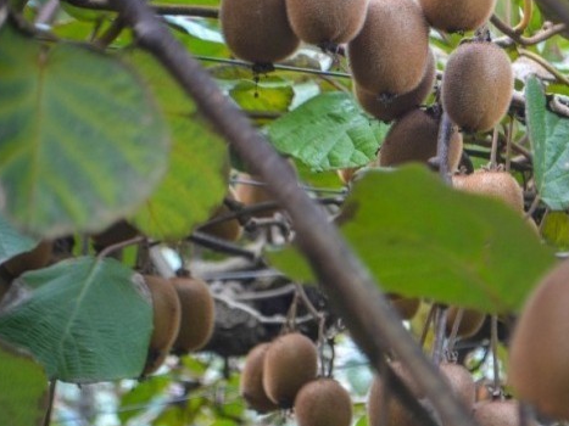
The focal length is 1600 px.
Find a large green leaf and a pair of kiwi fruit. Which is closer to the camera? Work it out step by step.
Large green leaf: pixel (438, 241), depth ≈ 69.1 cm
Pair of kiwi fruit: pixel (178, 317), depth ≈ 121.7 cm
Depths: 69.1 < 121.7
Closer: large green leaf
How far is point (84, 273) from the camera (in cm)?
111.2
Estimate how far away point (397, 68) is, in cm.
99.9
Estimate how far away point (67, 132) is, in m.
0.648
